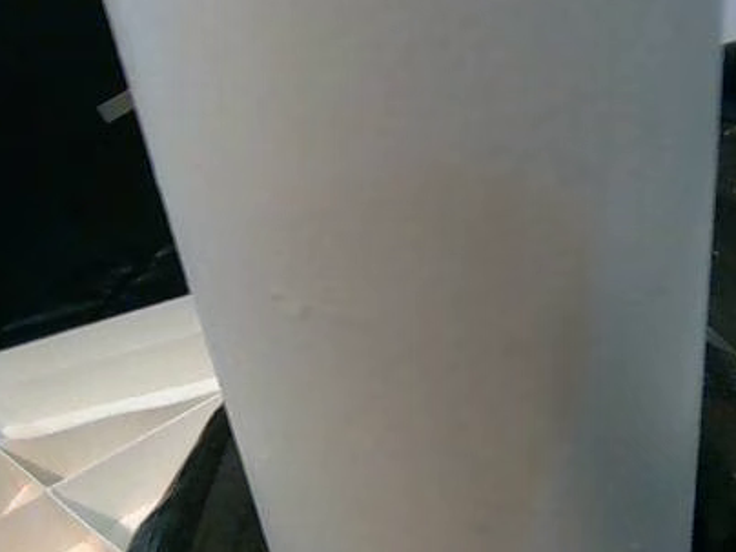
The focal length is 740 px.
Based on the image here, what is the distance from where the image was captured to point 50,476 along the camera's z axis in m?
0.37

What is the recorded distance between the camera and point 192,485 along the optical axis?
0.07 meters

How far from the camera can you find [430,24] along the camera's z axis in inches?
1.77

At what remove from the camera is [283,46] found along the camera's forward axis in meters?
0.05

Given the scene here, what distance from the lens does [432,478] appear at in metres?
0.05

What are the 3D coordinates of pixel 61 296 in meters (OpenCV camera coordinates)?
(-0.352, 0.023, 0.856)

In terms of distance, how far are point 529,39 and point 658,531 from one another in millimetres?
38

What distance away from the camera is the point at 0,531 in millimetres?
331

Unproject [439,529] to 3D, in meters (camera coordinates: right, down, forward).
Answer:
(0.005, 0.018, 0.052)

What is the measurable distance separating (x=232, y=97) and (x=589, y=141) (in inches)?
0.97

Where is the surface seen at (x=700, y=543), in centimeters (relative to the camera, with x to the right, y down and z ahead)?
(2.7, 2.2, 5.8)

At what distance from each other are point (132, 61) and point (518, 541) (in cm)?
4.5

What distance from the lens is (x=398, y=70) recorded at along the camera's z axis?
4.6 centimetres

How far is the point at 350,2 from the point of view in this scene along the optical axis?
4.5cm

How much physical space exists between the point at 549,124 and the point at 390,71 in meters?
0.01

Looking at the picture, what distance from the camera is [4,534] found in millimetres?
329
